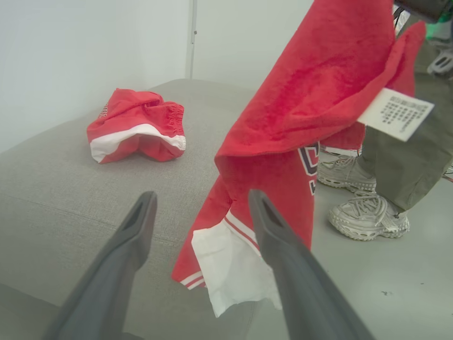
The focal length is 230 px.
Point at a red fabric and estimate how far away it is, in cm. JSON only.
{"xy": [134, 109], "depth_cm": 38.8}
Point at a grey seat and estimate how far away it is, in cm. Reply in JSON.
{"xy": [48, 199], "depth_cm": 33.4}
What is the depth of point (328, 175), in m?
1.06
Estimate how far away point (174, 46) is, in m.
1.33
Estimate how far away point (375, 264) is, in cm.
69.6
